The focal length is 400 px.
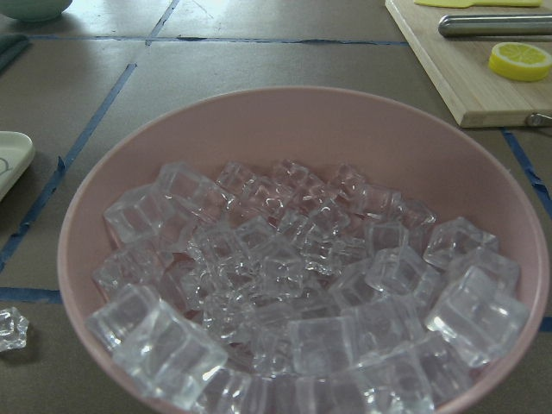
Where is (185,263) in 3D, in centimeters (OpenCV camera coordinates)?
(-4.8, 2.9, 21.2)

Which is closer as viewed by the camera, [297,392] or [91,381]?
[297,392]

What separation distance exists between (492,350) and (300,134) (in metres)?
0.159

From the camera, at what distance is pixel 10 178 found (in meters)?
0.318

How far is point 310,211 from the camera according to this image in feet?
0.807

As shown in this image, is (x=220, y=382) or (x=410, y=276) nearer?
(x=220, y=382)

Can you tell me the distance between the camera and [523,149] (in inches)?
14.10

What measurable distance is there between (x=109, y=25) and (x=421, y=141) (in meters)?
0.523

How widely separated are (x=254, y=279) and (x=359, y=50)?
396 mm

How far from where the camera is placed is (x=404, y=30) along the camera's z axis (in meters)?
0.522

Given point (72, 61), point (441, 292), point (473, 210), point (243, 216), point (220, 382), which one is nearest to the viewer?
point (220, 382)

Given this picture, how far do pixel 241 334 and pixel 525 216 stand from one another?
0.442 ft

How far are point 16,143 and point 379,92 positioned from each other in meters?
0.356

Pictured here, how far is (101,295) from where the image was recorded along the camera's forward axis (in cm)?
16.7

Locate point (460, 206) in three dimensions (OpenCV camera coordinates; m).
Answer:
(0.097, -0.001, 0.211)

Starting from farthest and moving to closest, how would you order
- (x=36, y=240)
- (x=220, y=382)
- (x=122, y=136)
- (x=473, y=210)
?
1. (x=122, y=136)
2. (x=36, y=240)
3. (x=473, y=210)
4. (x=220, y=382)

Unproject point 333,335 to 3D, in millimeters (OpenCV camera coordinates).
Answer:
(23, 51, 162)

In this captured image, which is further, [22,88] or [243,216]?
[22,88]

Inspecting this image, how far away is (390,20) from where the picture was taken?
57.4 cm

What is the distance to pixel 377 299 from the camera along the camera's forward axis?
0.175 metres

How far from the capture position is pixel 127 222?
0.196 metres

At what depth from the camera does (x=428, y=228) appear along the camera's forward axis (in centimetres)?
22.5

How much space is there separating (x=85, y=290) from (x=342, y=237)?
13.7 centimetres
